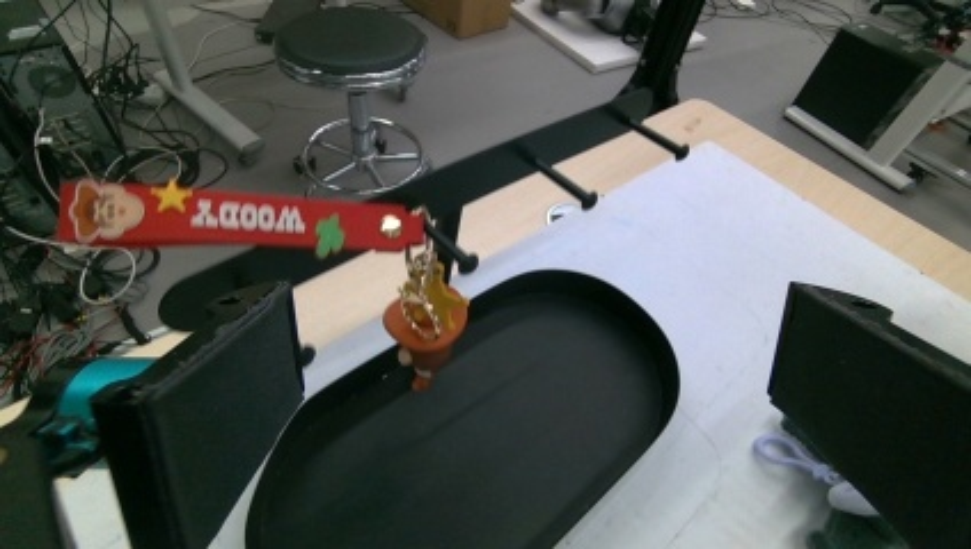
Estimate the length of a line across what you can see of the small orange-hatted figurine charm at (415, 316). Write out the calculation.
Real span ≈ 3.7 cm
Opposite edges: (389, 307), (462, 333)
Span in the image = sqrt((462 - 389)^2 + (333 - 307)^2) = 77 px
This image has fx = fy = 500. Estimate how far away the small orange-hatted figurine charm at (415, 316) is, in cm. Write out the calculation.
Distance from the camera = focal length * real span / span in the image = 500 * 3.7 / 77 = 24.0 cm
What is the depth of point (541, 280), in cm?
39.6
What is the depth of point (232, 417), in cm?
7.1
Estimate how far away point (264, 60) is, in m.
1.810
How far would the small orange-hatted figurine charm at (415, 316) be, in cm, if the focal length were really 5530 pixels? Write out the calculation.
Distance from the camera = focal length * real span / span in the image = 5530 * 3.7 / 77 = 265.7 cm
